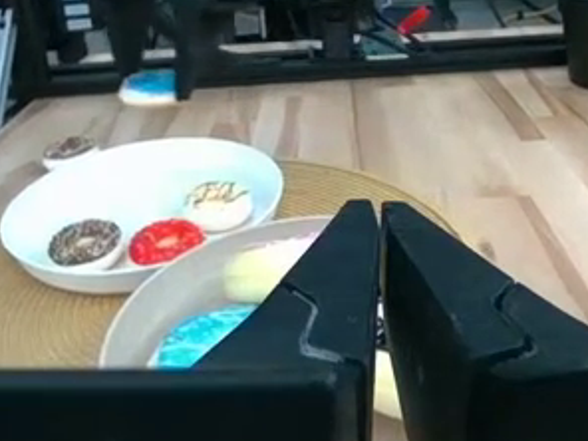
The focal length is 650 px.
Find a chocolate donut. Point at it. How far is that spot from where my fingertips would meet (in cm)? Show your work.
Where the fingertips would meet: at (389, 240), depth ≈ 10.9 cm
Chocolate donut: at (84, 241), depth ≈ 41.7 cm
Forward = object depth − fingertip depth = 41.7 − 10.9 = 30.8 cm
Right of the fingertips ≈ -16.7 cm
Down from the fingertips ≈ 5.3 cm
Straight-line distance = √(forward² + right² + down²) = √(30.8² + (-16.7)² + 5.3²) = 35.4 cm
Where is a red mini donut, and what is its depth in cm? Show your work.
Location: (167, 237)
Edges: (130, 257), (194, 225)
Size in pixels = √((194 − 130)² + (257 − 225)²) = 72 px
True size ≈ 4.3 cm
Depth = focal length × true size / size in pixels = 650 × 4.3 / 72 = 38.8 cm
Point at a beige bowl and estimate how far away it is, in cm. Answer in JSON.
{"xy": [181, 294], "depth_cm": 35.0}
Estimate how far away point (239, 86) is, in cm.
76.2
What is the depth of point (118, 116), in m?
0.69
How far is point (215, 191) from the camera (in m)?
0.46
